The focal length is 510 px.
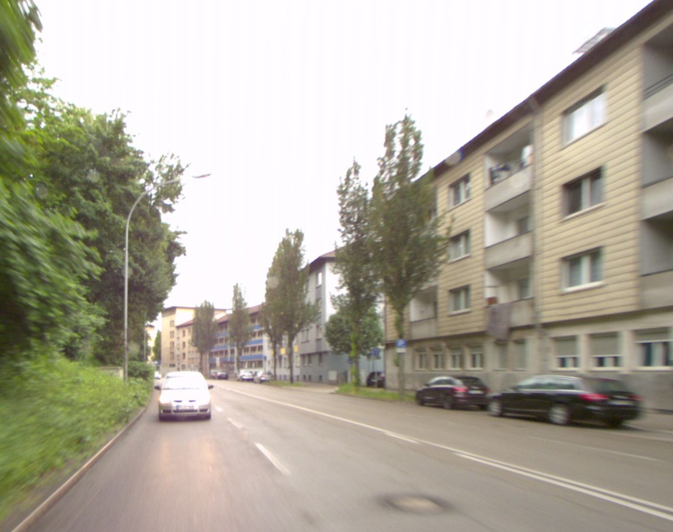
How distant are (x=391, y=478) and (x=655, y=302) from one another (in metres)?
15.0

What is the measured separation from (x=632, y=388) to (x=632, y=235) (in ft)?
17.0

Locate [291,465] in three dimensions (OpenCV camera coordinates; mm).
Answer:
(-803, 3615, 9050)

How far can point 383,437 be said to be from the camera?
13.6 metres

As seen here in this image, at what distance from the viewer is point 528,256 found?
26.1 meters

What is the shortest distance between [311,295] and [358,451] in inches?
1846

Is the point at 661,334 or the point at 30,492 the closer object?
the point at 30,492

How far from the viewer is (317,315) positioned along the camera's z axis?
4926 cm

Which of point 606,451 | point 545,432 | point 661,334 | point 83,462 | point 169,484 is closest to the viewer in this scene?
point 169,484

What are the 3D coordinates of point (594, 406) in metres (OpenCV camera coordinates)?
(6.61, 3.88, 15.54)

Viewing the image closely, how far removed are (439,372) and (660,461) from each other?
21.1 metres

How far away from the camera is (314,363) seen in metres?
55.5

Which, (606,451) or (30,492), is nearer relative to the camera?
(30,492)

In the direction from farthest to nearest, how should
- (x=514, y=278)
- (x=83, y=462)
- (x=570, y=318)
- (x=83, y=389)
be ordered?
(x=514, y=278) → (x=570, y=318) → (x=83, y=389) → (x=83, y=462)

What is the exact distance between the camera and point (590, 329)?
74.3 feet

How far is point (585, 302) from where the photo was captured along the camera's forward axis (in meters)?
22.6

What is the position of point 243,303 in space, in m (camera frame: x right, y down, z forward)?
(-14.30, 5.40, 77.20)

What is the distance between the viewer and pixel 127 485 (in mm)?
6488

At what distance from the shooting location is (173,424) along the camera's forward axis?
1429 centimetres

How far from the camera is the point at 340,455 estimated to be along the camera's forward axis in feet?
33.7

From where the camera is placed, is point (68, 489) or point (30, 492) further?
point (68, 489)

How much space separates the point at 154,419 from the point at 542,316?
55.4ft

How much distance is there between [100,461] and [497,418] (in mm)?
14458
